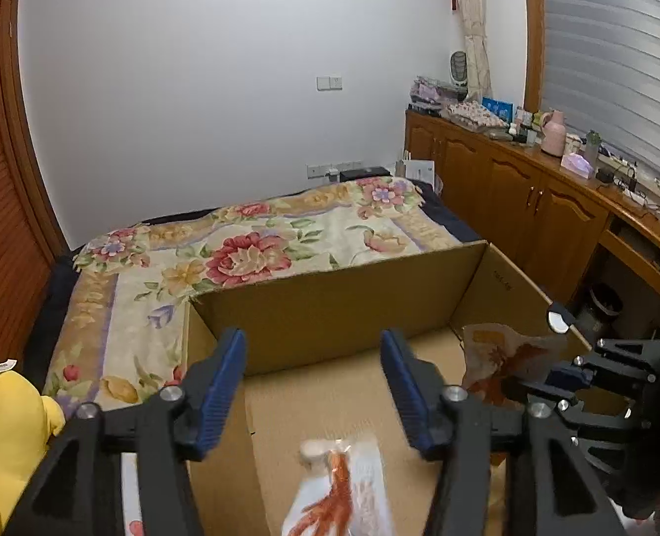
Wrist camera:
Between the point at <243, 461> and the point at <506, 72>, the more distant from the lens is the point at <506, 72>.
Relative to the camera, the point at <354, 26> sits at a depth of 56.9 inches.
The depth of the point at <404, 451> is 9.4 inches.
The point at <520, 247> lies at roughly 52.8 inches from the camera.
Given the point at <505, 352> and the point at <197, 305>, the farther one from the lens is the point at <197, 305>.
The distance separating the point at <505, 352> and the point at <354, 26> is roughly 79.2 inches.
